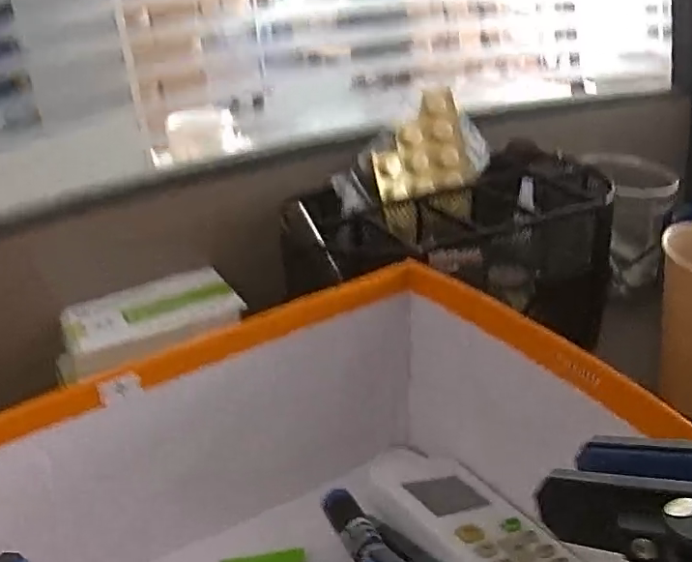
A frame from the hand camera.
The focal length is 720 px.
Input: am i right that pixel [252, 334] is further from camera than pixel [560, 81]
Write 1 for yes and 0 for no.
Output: 0
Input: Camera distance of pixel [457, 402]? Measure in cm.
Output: That's 33.1 centimetres.
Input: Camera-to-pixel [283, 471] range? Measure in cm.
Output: Somewhere near 32.7 centimetres.
